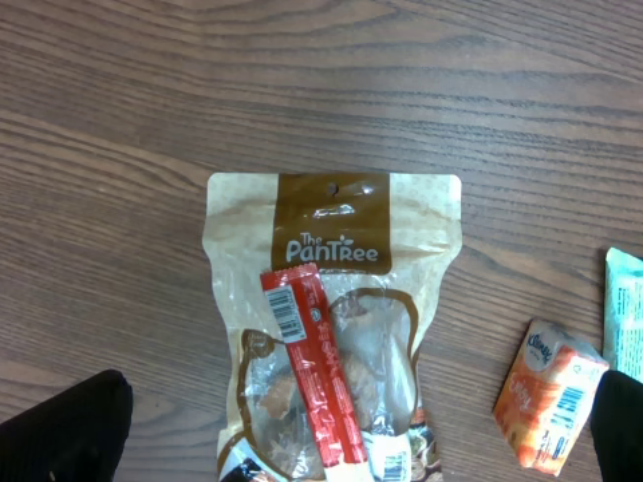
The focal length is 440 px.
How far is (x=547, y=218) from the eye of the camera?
0.871ft

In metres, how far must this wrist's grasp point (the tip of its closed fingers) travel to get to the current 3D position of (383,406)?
0.185

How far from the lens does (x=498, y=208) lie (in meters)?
0.267

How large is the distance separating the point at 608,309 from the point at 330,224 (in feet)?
0.601

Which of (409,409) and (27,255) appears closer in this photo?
(409,409)

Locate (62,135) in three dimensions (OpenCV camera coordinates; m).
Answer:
(-0.160, -0.065, 0.281)

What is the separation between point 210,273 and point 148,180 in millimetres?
70

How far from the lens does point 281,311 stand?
9.88 inches

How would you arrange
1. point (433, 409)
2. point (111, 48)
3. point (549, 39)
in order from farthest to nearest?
point (433, 409) > point (111, 48) > point (549, 39)

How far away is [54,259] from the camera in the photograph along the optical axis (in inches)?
11.56

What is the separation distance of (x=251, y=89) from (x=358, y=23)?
7.5 cm

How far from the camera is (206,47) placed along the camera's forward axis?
0.266 meters

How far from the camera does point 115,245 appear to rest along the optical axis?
0.289 metres

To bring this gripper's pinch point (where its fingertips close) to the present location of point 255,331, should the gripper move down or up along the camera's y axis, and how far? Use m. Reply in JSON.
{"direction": "down", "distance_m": 0.021}

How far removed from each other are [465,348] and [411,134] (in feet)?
0.473

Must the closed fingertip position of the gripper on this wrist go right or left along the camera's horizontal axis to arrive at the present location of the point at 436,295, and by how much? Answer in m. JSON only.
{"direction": "right", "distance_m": 0.066}

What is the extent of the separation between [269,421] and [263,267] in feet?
0.326

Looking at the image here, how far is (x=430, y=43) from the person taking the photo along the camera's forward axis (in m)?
0.256

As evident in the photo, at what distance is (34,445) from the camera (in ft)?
0.215

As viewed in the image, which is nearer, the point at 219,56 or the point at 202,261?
the point at 219,56

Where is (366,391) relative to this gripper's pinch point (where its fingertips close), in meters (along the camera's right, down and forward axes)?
(0.021, 0.058, 0.167)

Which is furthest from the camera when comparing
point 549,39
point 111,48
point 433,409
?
point 433,409

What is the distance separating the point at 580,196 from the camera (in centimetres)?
26.2

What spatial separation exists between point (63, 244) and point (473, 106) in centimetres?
27.3

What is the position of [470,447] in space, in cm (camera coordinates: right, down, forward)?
(10.4, 14.4, 29.3)

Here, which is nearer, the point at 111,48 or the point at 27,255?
the point at 111,48

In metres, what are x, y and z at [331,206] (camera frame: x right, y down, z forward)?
(0.007, -0.021, 0.263)
